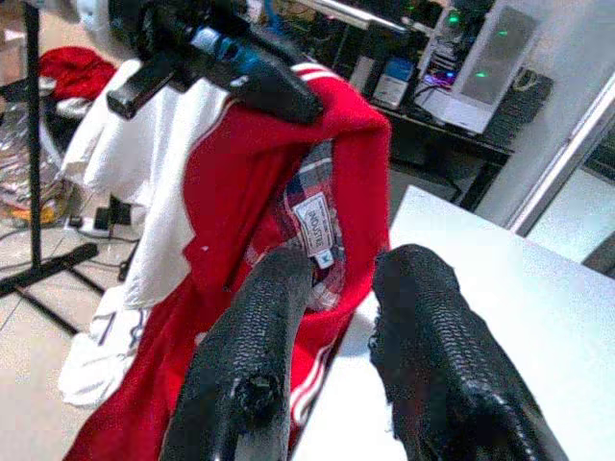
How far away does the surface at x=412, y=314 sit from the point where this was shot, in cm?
That's 7.4 cm.
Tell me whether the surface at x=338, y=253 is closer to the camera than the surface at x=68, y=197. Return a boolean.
True
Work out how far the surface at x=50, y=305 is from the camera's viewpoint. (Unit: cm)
106.6 cm.
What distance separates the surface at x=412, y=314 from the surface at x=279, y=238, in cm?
It comes to 17.2 cm.
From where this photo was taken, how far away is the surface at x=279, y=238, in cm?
That's 24.1 cm.
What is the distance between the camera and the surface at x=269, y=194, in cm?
I'd say 23.0 cm.
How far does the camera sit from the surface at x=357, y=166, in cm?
The depth is 21.0 cm.
